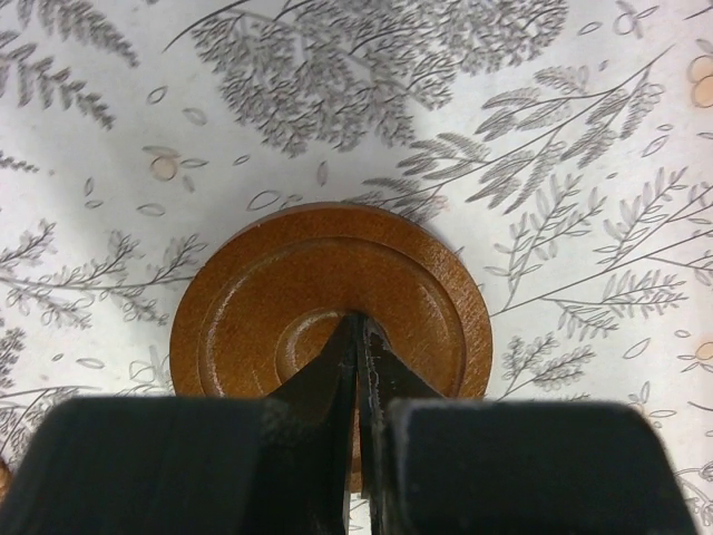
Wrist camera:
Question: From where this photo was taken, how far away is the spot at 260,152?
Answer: 13.6 cm

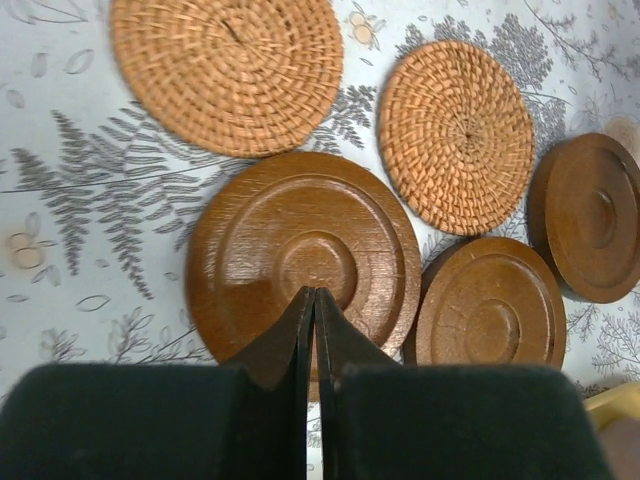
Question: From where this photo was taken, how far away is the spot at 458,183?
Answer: 20.8 cm

